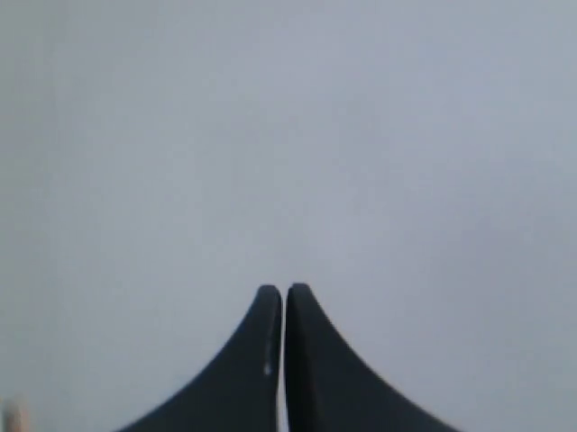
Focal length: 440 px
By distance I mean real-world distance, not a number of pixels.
Next, the distance between the spot at column 429, row 301 and the spot at column 506, row 283. Reply in plain English.
Going straight from the spot at column 429, row 301 to the spot at column 506, row 283 covers 110 millimetres.
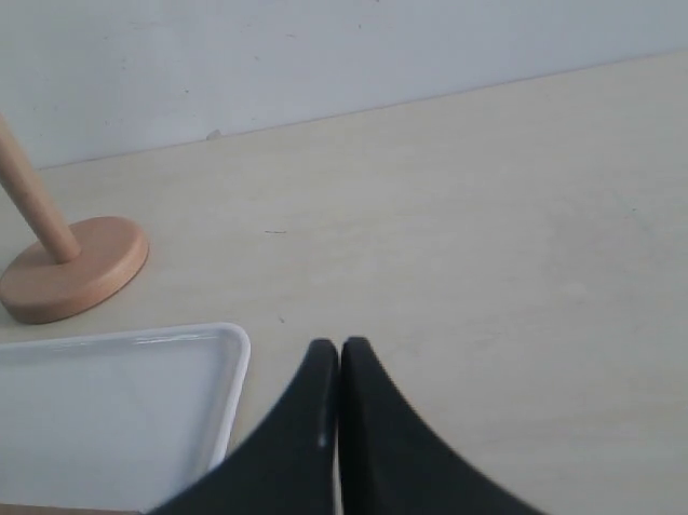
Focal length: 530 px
Next, the distance between the spot at column 205, row 322 and the spot at column 524, row 310. Reply in plain English.
Going straight from the spot at column 205, row 322 to the spot at column 524, row 310 covers 235 millimetres.
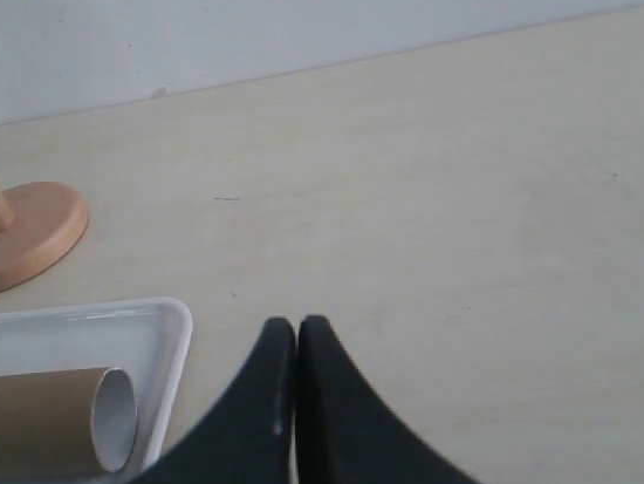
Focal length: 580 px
Next, the distance between the spot at column 601, row 270 and the spot at column 555, row 14. Reply in plain English.
Going straight from the spot at column 601, row 270 to the spot at column 555, row 14 covers 398 millimetres.
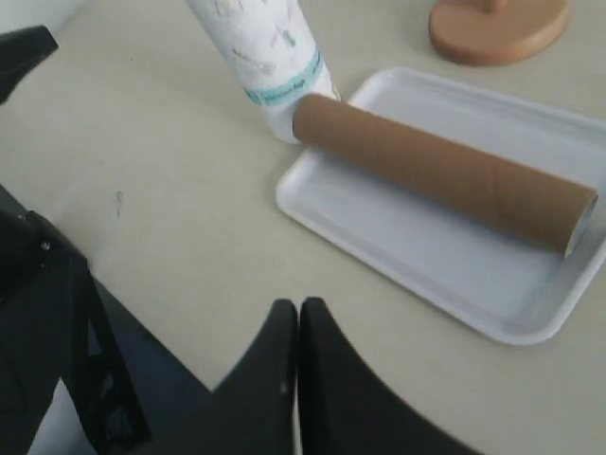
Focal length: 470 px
Next, the distance between the spot at column 399, row 375 and the spot at column 547, row 375. Reply in plain English.
Going straight from the spot at column 399, row 375 to the spot at column 547, row 375 covers 95 millimetres.
